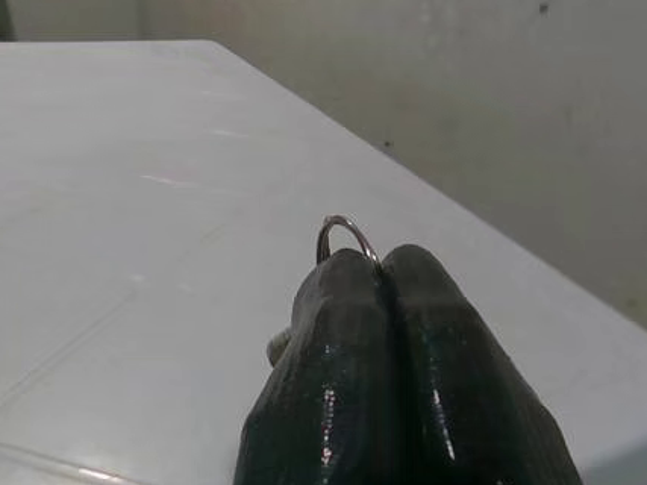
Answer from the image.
the spot at pixel 387,356 vs the spot at pixel 246,165 nearer: The spot at pixel 387,356
proximity winner the spot at pixel 118,393 vs the spot at pixel 518,311: The spot at pixel 118,393
nearer to lens (the spot at pixel 140,281 / the spot at pixel 109,193): The spot at pixel 140,281
the spot at pixel 540,3 depth (from camera): 0.507 m
Distance (the spot at pixel 387,356, the spot at pixel 246,165): 0.395 m
